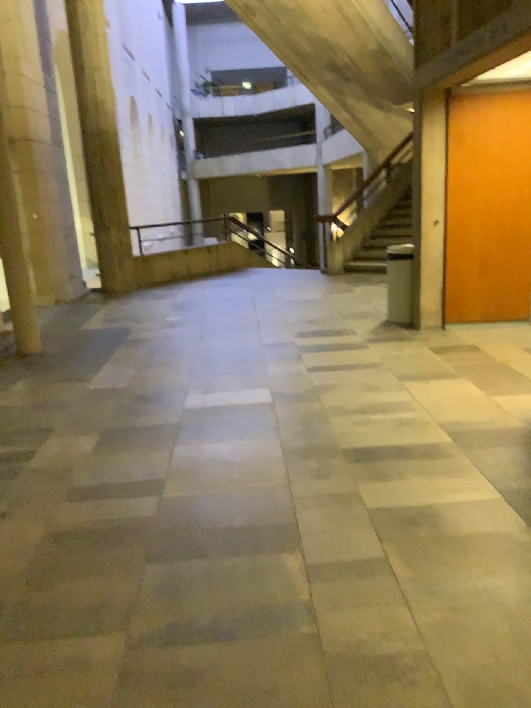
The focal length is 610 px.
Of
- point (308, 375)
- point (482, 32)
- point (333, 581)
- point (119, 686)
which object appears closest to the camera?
point (119, 686)

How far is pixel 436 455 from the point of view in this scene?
3.08 m

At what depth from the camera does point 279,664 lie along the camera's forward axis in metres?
1.78

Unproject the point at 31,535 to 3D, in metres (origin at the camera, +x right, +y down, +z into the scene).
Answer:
(-0.98, 0.76, 2.56)

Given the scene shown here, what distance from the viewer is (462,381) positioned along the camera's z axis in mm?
4236

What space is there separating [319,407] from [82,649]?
7.38 ft

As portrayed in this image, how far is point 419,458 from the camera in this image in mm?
3063

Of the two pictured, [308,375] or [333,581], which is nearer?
[333,581]

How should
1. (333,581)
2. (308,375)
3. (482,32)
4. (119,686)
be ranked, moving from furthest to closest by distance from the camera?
(308,375)
(482,32)
(333,581)
(119,686)

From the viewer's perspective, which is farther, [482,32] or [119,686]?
[482,32]

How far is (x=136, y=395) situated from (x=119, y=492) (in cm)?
149

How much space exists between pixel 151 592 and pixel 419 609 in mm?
911

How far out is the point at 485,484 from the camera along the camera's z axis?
108 inches

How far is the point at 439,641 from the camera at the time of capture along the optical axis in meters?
1.82

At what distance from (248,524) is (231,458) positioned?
26.4 inches

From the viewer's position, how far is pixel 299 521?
2.53 meters

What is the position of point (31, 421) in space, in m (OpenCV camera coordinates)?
(-1.50, 0.43, 3.90)

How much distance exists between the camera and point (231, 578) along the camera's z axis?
86.2 inches

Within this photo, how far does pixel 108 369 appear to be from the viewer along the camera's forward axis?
498 cm

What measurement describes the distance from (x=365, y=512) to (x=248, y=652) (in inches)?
35.7

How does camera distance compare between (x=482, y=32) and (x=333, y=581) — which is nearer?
(x=333, y=581)

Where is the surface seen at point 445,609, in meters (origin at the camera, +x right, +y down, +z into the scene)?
(0.58, 0.82, 1.96)

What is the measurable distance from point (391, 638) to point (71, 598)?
3.59 ft
